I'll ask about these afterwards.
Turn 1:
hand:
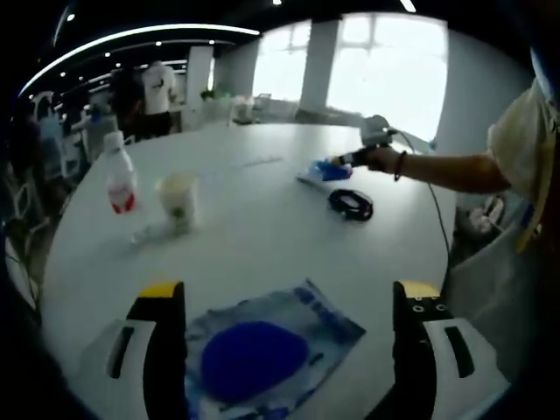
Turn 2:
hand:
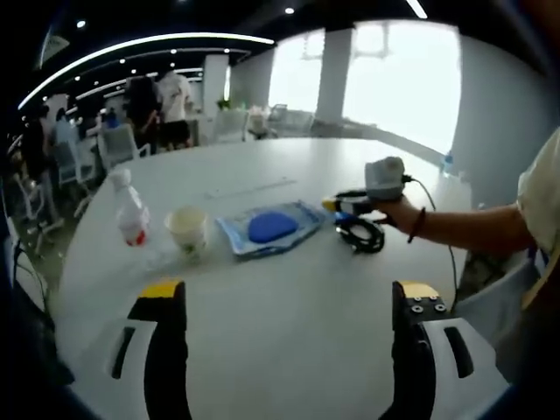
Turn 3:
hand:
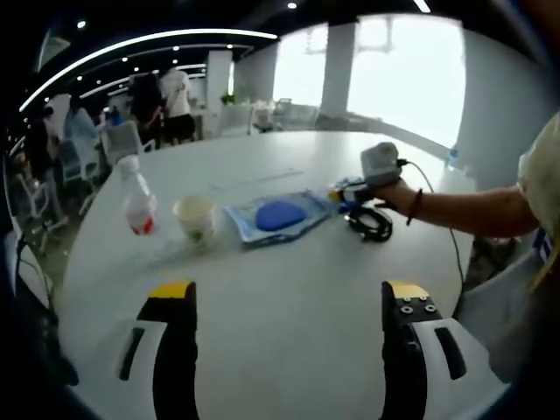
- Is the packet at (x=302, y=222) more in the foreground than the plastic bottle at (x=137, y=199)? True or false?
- false
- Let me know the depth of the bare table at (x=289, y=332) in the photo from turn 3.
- ~0.6 ft
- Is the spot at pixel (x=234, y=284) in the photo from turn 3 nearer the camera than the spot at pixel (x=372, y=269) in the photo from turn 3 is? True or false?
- true
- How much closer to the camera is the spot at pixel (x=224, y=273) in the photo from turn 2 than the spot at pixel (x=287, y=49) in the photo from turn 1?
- 8.1 ft
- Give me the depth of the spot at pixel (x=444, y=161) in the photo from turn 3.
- ~4.4 ft
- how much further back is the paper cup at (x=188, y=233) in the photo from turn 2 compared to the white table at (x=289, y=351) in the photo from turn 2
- ~0.2 ft
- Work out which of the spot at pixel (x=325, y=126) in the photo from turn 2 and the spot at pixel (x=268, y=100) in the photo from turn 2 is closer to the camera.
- the spot at pixel (x=325, y=126) in the photo from turn 2
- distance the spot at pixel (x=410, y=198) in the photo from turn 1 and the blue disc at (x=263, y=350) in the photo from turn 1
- ~1.9 ft
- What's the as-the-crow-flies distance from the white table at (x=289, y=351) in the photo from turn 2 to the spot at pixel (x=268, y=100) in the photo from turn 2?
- ~15.7 ft
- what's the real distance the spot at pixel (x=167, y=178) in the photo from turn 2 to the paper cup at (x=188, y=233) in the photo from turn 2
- ~1.5 ft
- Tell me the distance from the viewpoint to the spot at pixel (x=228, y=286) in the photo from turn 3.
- ~0.8 ft
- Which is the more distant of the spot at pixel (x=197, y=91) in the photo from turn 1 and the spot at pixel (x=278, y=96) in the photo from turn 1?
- the spot at pixel (x=197, y=91) in the photo from turn 1
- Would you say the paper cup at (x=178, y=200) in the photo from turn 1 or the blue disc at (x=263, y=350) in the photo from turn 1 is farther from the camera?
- the paper cup
